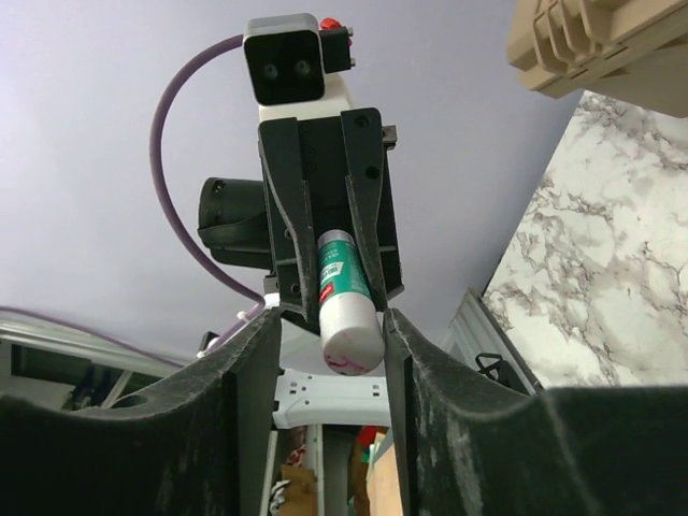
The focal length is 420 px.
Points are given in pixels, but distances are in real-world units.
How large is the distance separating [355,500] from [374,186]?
2889 millimetres

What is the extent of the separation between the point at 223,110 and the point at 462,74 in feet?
1.214

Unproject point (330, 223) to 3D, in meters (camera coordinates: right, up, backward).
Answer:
(-0.008, 0.019, -0.208)

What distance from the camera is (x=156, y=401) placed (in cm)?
7.0

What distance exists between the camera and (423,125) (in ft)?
2.223

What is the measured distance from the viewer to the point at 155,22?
57.1 cm

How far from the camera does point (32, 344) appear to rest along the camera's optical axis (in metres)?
0.760

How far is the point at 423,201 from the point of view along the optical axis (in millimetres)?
733

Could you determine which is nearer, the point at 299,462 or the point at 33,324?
the point at 33,324

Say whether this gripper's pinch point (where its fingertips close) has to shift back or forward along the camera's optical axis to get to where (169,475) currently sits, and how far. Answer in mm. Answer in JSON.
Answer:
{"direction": "back", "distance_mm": 90}

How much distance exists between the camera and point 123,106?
0.618m

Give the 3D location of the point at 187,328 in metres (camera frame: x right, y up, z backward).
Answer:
(-0.301, -0.127, -0.791)

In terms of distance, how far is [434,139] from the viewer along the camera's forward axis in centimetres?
68.7

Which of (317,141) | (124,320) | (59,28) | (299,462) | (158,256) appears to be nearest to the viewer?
(317,141)

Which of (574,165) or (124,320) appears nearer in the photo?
(574,165)

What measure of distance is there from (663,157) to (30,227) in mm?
908

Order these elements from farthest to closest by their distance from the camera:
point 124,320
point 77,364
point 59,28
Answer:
1. point 77,364
2. point 124,320
3. point 59,28

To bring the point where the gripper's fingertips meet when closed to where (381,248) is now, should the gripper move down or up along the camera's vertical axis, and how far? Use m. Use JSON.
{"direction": "up", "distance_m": 0.026}

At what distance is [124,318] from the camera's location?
77.8cm

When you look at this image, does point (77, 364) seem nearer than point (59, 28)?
No

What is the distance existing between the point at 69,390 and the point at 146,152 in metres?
2.337

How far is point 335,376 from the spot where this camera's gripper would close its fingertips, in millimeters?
411

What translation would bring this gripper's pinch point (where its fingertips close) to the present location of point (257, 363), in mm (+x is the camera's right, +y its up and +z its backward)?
(-17, -6, 44)

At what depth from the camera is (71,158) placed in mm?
648

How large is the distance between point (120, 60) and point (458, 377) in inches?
26.97

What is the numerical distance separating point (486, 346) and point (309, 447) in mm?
2321

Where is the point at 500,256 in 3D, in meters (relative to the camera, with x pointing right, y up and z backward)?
(0.285, 0.009, -0.783)
